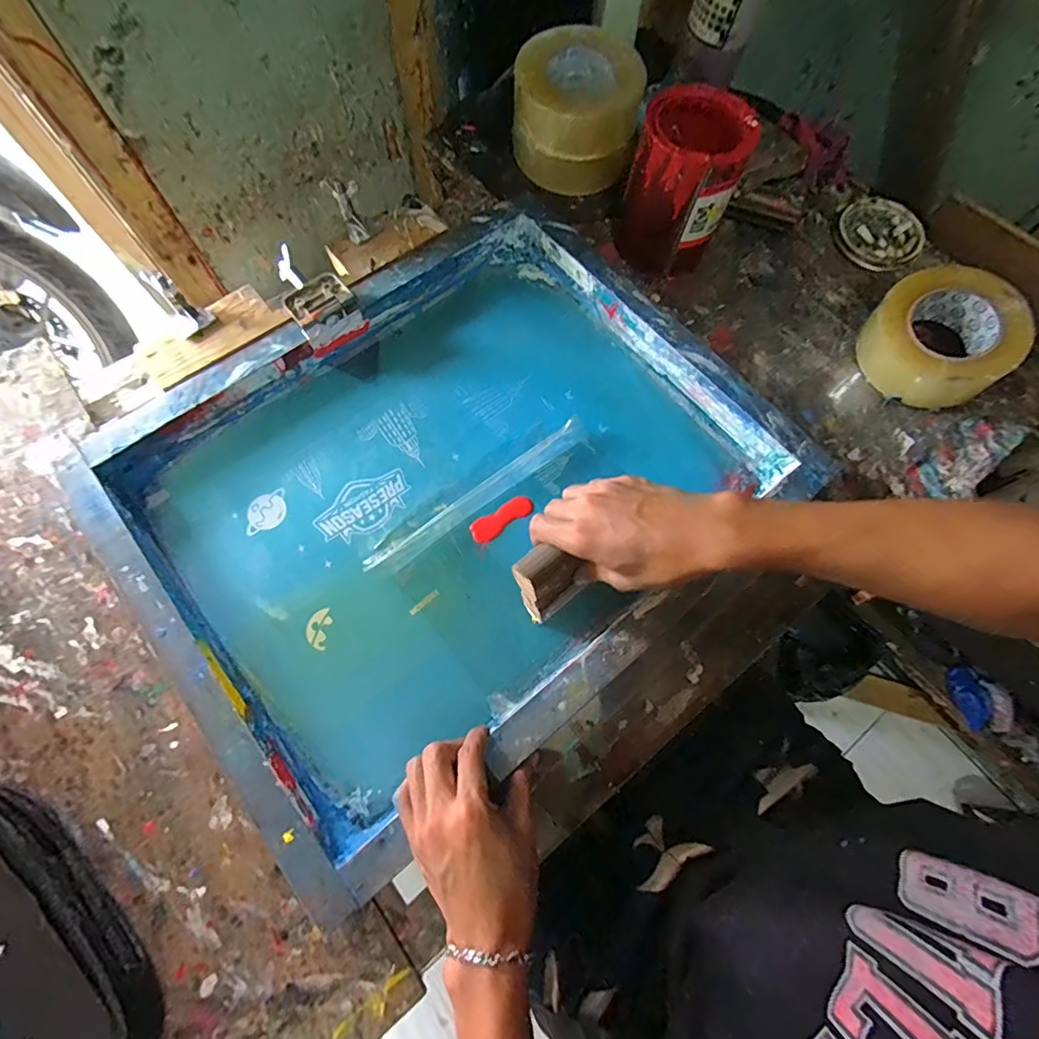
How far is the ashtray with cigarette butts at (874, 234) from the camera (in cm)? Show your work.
Endpoints: (833, 233), (925, 233)
Real size ≈ 11.2 cm
Size in pixels = 925 - 833 = 92 px
Focal length ≈ 510 px
Distance from the camera = focal length × real size / size in pixels = 510 × 11.2 / 92 = 62.1 cm
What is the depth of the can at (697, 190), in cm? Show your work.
Endpoints: (712, 86), (663, 274)
Real size ≈ 21.0 cm
Size in pixels = √((712 - 663)² + (274 - 86)²) = 194 px
Distance from the camera = focal length × real size / size in pixels = 510 × 21.0 / 194 = 55.2 cm
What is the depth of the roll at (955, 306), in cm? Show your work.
Endpoints: (856, 337), (1035, 336)
Real size ≈ 18.5 cm
Size in pixels = √((1035 - 856)² + (337 - 336)²) = 179 px
Distance from the camera = focal length × real size / size in pixels = 510 × 18.5 / 179 = 52.7 cm
